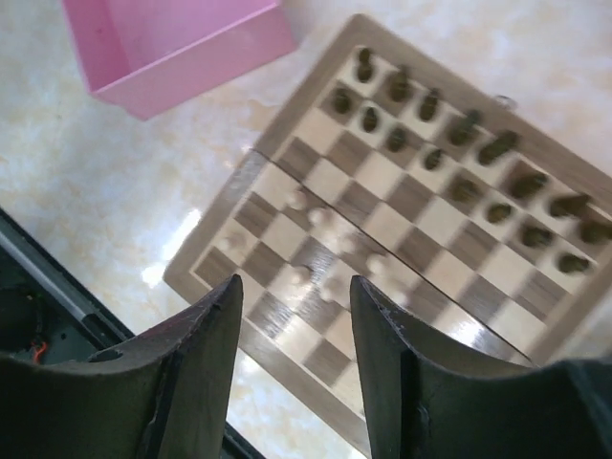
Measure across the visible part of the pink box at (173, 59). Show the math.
Physical span ≈ 16.0 cm
Opposite edges: (78, 59), (273, 59)
Apparent span = 273 − 78 = 195 px
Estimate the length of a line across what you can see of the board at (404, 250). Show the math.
Physical span ≈ 28.6 cm
Opposite edges: (295, 394), (511, 112)
Apparent span = √((511 − 295)² + (394 − 112)²) = 355 px
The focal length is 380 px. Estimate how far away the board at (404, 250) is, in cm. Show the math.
Distance from the camera = focal length × physical span / apparent span = 380 × 28.6 / 355 = 30.6 cm
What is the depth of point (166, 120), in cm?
36.5
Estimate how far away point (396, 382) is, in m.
0.079
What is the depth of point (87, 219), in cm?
37.8
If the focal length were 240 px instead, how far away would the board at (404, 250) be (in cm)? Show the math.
Distance from the camera = focal length × physical span / apparent span = 240 × 28.6 / 355 = 19.3 cm
